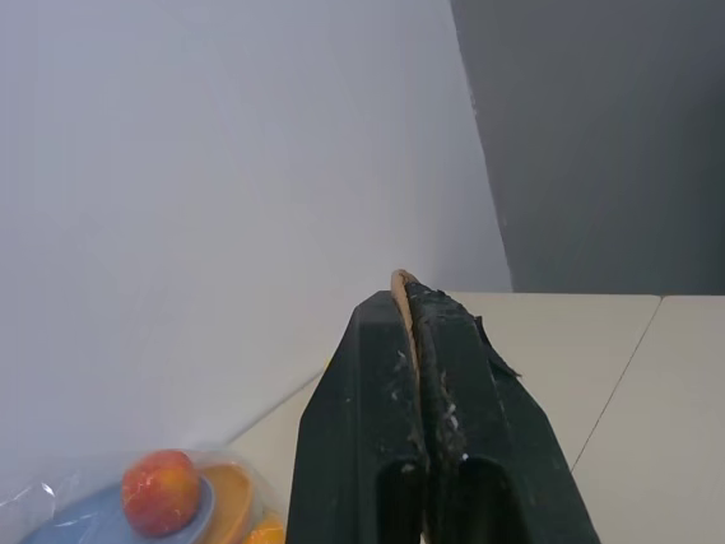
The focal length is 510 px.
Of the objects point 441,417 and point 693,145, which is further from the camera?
point 693,145

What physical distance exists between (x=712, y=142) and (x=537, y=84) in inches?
12.05

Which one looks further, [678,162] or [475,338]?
[678,162]

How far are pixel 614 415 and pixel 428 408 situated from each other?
47.4 centimetres

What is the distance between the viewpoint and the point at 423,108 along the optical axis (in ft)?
2.86

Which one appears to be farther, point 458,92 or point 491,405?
point 458,92

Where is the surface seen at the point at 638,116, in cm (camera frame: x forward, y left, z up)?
(84.3, -47.5, 26.7)

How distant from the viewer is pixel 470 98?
95.1 cm

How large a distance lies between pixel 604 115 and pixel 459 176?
27.0 cm

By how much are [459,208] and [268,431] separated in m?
0.55

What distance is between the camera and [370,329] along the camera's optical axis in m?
0.08

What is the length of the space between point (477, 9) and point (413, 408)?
97.7 centimetres

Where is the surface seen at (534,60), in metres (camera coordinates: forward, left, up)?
(0.876, -0.306, 0.377)

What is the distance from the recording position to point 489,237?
102.9 cm

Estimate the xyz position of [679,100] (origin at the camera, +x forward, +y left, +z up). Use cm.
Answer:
(82.1, -53.3, 28.9)

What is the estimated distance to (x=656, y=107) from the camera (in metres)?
0.83

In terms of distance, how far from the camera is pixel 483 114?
96.2 centimetres

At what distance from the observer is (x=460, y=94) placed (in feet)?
3.06

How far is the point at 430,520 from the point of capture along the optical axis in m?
0.06

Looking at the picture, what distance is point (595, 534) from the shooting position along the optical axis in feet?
0.18
